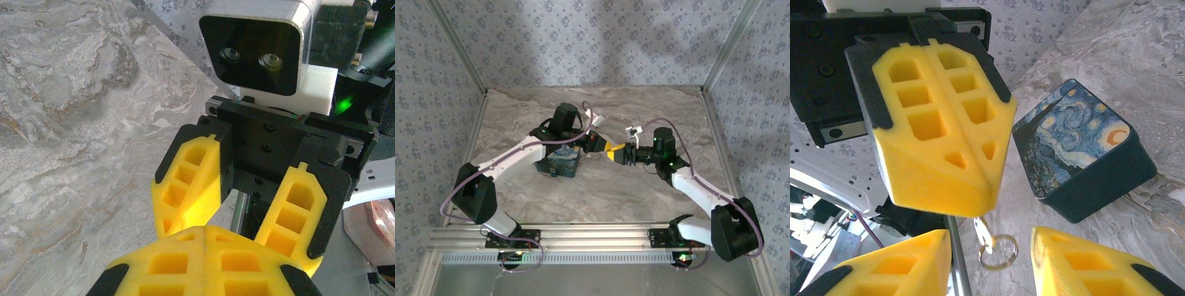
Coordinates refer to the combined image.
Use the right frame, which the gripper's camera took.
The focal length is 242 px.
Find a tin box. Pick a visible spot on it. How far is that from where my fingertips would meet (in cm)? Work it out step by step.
Where the fingertips would meet: at (991, 239), depth ≈ 9.3 cm
Tin box: at (1080, 148), depth ≈ 27.5 cm
Ahead = object depth − fingertip depth = 27.5 − 9.3 = 18.2 cm
Right of the fingertips ≈ 10.4 cm
Down from the fingertips ≈ -3.5 cm
Total distance = √(ahead² + right² + down²) = √(18.2² + 10.4² + (-3.5)²) = 21.3 cm
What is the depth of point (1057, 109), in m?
0.350
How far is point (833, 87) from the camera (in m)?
0.106
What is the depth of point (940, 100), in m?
0.080
